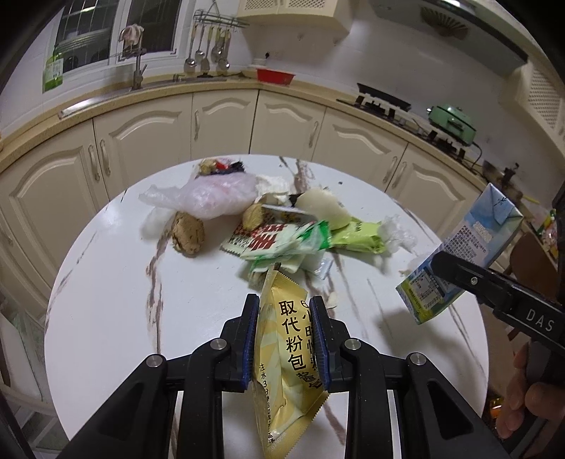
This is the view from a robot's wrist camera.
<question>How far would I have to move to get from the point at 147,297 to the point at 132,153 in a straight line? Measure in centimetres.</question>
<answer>82.4 cm</answer>
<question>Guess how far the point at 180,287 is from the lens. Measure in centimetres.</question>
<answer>21.8 cm</answer>
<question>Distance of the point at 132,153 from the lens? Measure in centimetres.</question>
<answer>70.8 cm</answer>
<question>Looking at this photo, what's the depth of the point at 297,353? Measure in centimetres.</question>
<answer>9.5 cm</answer>
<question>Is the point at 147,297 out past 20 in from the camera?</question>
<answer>No</answer>
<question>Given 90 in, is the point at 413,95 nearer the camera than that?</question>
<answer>Yes</answer>
